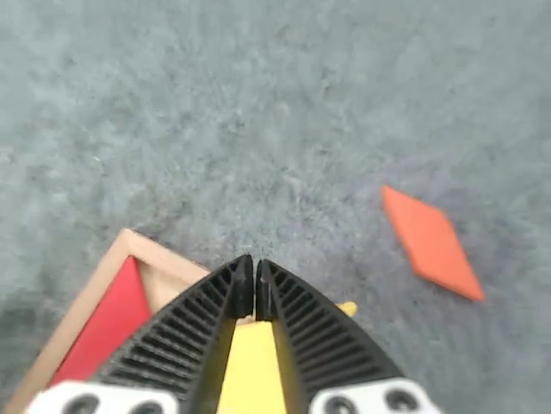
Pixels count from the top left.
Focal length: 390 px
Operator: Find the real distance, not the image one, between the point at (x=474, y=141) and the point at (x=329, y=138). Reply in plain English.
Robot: Around 8.6 cm.
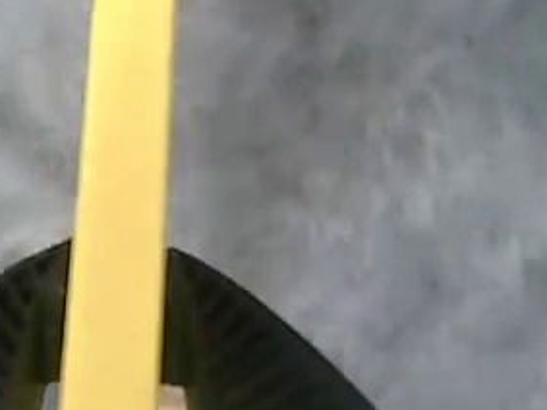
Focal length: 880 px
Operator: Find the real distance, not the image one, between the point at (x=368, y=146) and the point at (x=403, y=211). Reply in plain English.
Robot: Around 1.4 cm.
